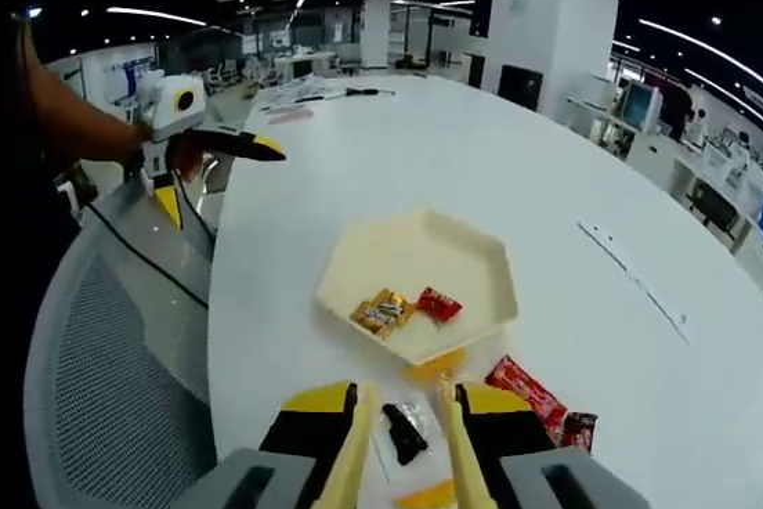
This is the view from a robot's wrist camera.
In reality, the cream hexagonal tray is 8.0 in wide.
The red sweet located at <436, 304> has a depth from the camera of 11.7 in.
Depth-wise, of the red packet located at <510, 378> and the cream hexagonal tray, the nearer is the red packet.
